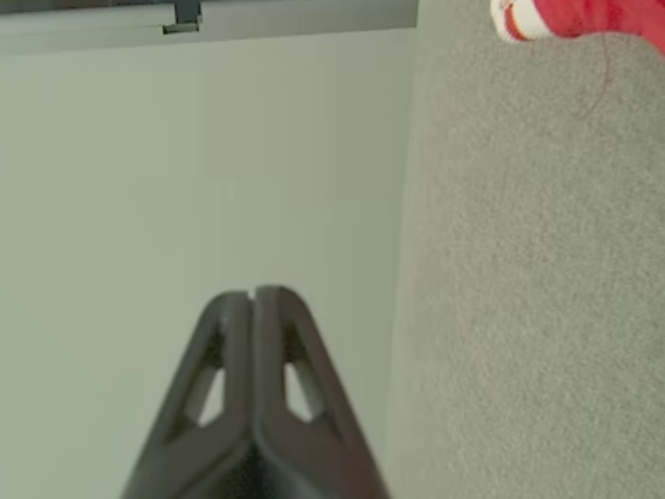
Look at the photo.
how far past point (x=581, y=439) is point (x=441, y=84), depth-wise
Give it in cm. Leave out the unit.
11.7
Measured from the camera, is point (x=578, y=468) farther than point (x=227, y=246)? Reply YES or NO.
NO.
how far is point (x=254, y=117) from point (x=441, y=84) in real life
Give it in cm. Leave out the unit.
48.6
